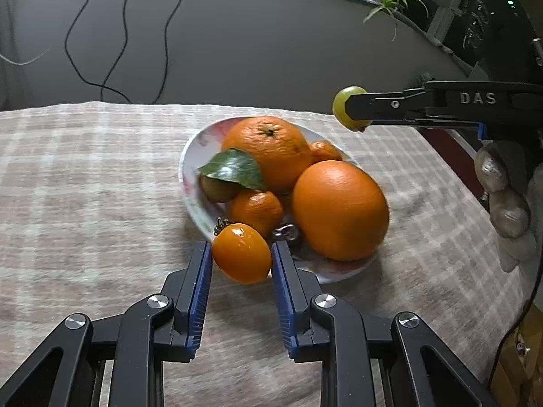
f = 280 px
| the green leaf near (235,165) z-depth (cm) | 19.2 |
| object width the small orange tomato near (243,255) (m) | 0.028 |
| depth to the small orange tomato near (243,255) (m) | 0.113 |
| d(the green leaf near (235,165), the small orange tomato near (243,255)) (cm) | 8.9 |
